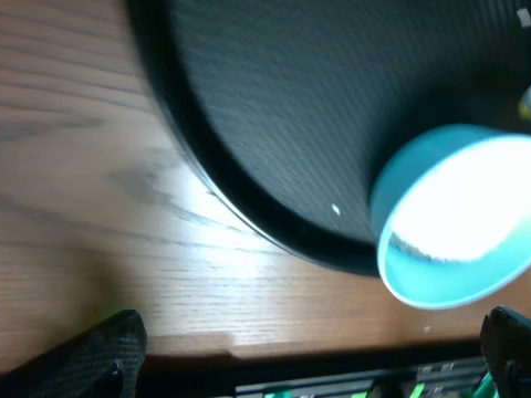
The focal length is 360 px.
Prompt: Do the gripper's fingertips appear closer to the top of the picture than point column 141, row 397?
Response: Yes

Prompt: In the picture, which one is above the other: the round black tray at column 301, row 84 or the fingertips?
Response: The round black tray at column 301, row 84

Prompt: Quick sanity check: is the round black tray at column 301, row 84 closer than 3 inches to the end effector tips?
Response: No

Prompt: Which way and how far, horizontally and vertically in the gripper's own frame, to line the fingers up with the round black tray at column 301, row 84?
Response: Left 0.2 inches and up 1.7 inches

